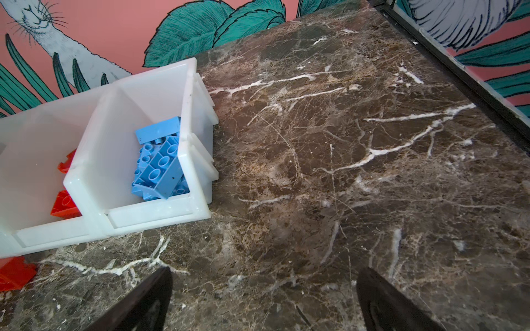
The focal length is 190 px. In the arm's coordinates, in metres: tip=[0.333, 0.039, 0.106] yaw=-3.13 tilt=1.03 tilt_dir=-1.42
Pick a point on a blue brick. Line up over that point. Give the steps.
Blue brick: at (151, 133)
Going straight down, the gripper lands at: (283, 283)
Gap right in the image ≈ -0.162 m
Gap up in the image ≈ 0.165 m
Image right, in the arm's axes = (cos(yaw), sin(yaw)) = (cos(-3.13), sin(-3.13)) = (-1.000, -0.012)
Image up, in the arm's axes = (-sin(yaw), cos(yaw)) = (0.012, -1.000)
Move = gap right · image right + gap up · image up = -0.162 · (-1.000, -0.012) + 0.165 · (0.012, -1.000) = (0.164, -0.163) m
Target = tip + move = (0.333, 0.039) + (0.164, -0.163) = (0.497, -0.124) m
Distance to move = √(0.164² + (-0.163)²) = 0.231 m
Lined up already (within 0.02 m)? 0.231 ≥ 0.02, so no
